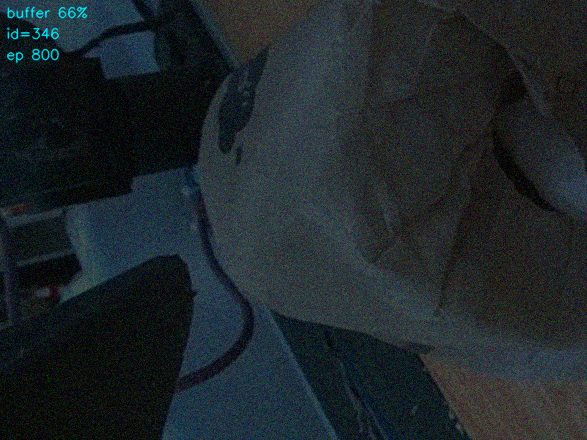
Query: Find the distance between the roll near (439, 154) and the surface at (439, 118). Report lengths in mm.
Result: 8 millimetres
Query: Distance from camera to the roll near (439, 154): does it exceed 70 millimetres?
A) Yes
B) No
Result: A
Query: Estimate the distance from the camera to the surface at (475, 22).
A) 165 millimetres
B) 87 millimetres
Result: A
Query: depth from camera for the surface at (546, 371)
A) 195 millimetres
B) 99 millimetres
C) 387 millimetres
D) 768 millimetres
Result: A
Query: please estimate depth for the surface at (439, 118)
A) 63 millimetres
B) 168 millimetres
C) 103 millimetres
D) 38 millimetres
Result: B
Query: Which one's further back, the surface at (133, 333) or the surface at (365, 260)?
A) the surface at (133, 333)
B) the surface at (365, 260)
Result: B
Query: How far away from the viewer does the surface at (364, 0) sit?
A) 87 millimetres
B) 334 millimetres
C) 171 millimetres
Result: C
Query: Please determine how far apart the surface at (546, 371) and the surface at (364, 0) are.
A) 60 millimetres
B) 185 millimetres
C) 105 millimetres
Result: C
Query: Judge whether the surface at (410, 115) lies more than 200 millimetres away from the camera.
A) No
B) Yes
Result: A
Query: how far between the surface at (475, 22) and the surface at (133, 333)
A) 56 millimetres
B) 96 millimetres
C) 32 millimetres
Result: B
